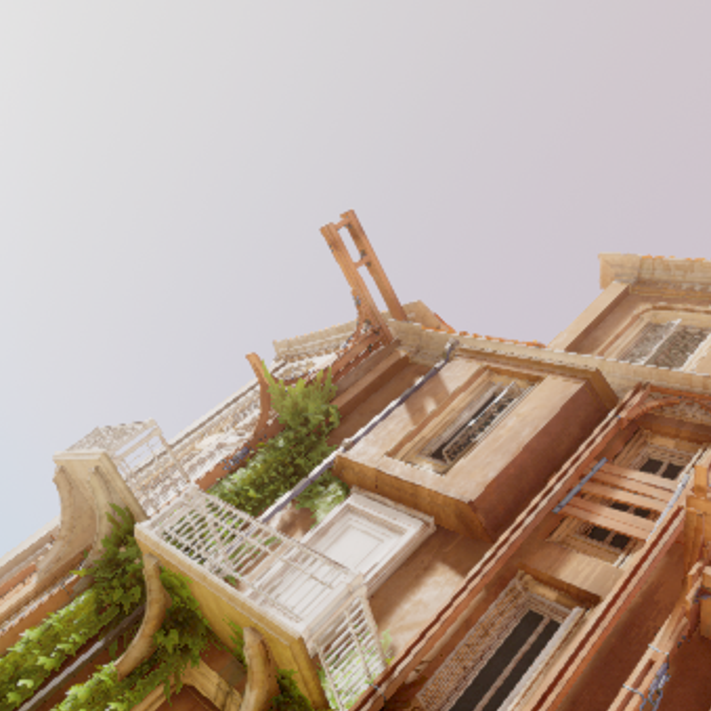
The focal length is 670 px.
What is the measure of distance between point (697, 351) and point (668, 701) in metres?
7.66

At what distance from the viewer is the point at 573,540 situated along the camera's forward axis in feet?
35.7

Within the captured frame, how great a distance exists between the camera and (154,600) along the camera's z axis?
9319 mm

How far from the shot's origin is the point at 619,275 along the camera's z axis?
16638 mm

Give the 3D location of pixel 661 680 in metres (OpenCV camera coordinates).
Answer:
(3.37, 3.74, 8.09)

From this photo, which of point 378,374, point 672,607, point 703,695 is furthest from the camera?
point 378,374

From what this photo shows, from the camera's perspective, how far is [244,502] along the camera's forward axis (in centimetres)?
1238

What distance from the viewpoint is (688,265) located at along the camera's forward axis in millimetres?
15772

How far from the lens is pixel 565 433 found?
12.4 metres

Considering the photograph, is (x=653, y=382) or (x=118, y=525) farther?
(x=653, y=382)

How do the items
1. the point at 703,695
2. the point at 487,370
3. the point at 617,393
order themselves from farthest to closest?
the point at 487,370 > the point at 617,393 > the point at 703,695

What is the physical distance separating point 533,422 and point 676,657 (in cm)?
446

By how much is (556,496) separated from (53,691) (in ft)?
27.2

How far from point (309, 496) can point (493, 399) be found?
164 inches

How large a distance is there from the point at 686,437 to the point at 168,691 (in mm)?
9256

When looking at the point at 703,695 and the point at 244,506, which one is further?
the point at 244,506

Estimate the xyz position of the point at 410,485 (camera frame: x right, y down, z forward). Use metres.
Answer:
(0.81, 2.23, 11.39)

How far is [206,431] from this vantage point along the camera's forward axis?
58.8 feet

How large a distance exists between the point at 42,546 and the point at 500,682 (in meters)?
11.2

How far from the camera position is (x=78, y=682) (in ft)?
31.4

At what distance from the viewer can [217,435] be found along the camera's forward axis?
56.8ft

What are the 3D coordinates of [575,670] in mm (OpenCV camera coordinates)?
(2548, 3814, 8351)

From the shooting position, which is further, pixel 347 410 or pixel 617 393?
pixel 347 410
